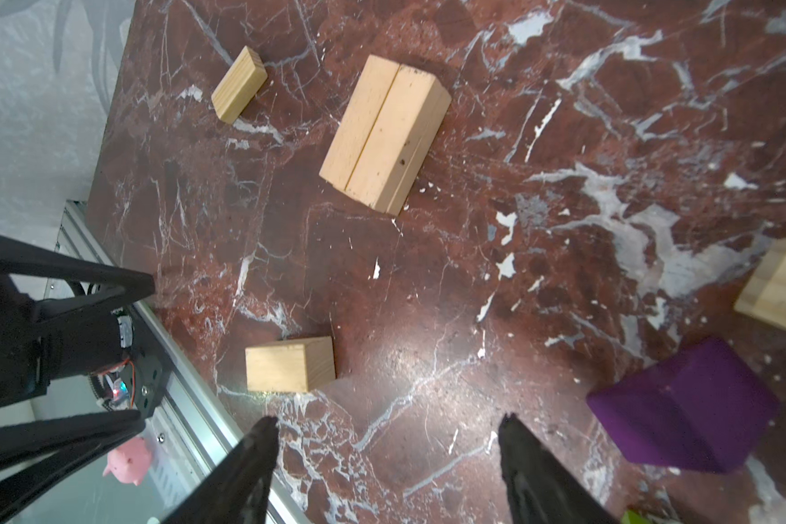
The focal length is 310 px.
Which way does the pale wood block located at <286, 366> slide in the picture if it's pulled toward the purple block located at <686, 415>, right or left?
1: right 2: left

1

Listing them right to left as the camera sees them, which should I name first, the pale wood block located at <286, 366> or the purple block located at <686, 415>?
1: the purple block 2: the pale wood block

1

